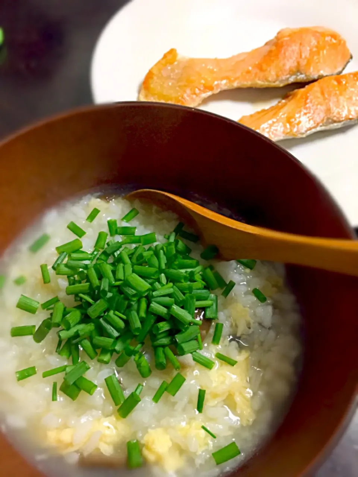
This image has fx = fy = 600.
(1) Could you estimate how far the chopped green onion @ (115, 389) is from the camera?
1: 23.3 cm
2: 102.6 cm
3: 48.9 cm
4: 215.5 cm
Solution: 1
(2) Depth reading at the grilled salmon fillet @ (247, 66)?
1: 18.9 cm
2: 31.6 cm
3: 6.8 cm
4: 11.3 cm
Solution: 2
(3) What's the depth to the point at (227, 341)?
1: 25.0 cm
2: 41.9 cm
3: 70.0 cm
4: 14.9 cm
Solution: 1
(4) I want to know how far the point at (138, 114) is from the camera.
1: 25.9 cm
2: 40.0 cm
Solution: 1
